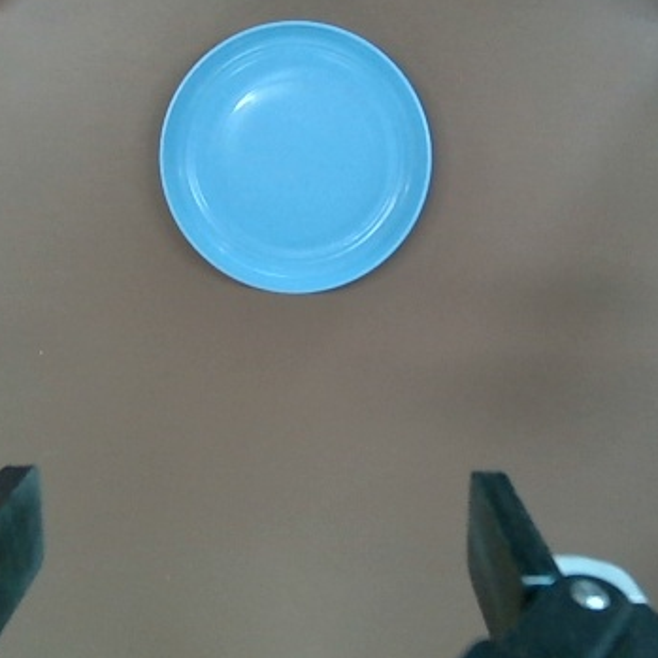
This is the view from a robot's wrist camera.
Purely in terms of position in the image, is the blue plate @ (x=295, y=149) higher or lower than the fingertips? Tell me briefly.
In the image, the blue plate @ (x=295, y=149) appears higher than the fingertips.

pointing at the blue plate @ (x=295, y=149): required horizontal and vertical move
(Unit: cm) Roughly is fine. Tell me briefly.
0 centimeters right and 7 centimeters up, roughly.

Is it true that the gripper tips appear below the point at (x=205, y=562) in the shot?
No.

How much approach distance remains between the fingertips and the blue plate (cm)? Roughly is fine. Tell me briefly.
It's 40 centimeters.

